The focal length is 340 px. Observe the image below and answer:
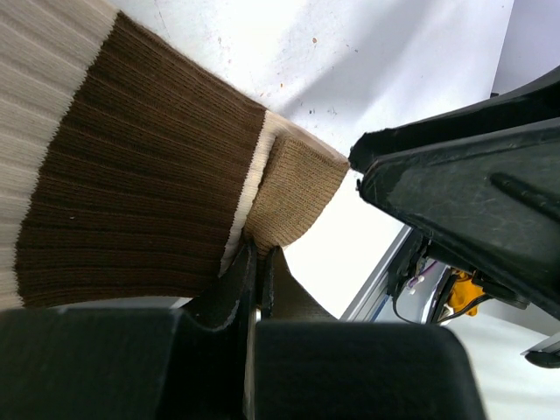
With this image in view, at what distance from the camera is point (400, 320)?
1.687 ft

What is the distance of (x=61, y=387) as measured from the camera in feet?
0.10

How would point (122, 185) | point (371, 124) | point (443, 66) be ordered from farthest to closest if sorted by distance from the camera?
point (443, 66) → point (371, 124) → point (122, 185)

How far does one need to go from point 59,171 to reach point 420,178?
0.311 ft

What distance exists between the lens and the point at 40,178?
8.3 centimetres

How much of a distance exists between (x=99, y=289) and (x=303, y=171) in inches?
3.27

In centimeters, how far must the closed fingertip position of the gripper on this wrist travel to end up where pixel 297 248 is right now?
5.5

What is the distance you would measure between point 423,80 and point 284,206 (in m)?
0.20

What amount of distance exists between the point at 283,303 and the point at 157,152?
0.06m

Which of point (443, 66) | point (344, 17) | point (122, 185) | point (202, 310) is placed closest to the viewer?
point (202, 310)

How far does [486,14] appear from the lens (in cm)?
34.0

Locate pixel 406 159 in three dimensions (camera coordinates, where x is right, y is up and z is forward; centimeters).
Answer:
(3.5, 1.4, 9.3)

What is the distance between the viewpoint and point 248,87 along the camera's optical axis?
0.13 meters

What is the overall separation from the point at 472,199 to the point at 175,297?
107 millimetres

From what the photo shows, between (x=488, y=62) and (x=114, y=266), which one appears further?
(x=488, y=62)

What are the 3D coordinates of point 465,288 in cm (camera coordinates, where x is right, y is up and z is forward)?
(40.4, -16.4, 73.4)

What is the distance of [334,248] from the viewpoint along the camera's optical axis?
0.24 meters

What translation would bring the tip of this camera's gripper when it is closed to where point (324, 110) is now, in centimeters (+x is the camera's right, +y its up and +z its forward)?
(2.9, 7.0, 2.6)

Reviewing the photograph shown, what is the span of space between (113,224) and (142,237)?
0.01 metres

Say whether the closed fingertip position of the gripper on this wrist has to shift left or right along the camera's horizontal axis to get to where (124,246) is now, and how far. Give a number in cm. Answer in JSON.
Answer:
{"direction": "left", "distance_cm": 4.2}

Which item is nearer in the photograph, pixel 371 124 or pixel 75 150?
pixel 75 150

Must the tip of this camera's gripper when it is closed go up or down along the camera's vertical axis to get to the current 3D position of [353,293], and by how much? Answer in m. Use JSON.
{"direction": "down", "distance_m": 0.056}

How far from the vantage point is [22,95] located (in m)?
0.08

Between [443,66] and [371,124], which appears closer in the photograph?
[371,124]

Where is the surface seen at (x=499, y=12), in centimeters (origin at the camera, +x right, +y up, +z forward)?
(24.6, 22.2, 37.7)

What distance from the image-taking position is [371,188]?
0.10 m

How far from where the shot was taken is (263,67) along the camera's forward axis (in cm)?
13.3
